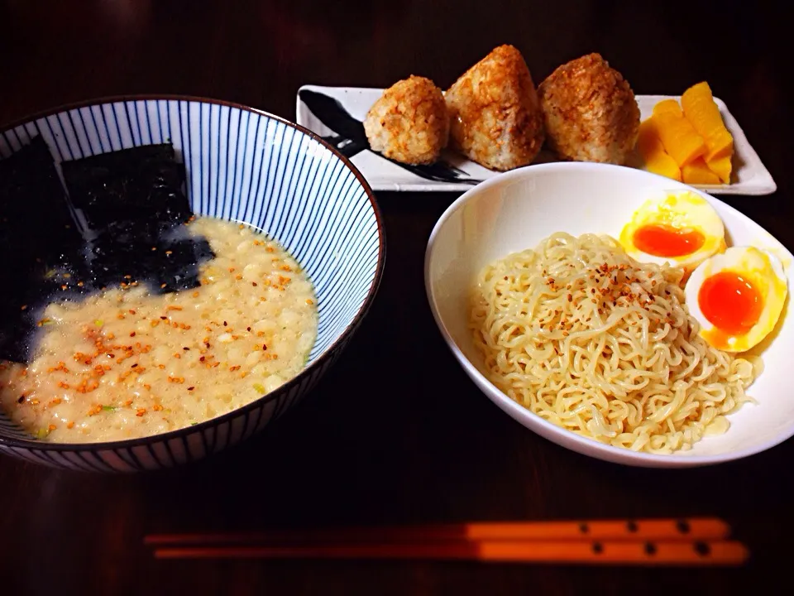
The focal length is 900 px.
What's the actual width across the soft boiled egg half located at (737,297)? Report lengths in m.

0.045 m.

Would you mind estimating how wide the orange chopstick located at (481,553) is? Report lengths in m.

0.006 m.

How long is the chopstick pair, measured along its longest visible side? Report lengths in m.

0.224 m.

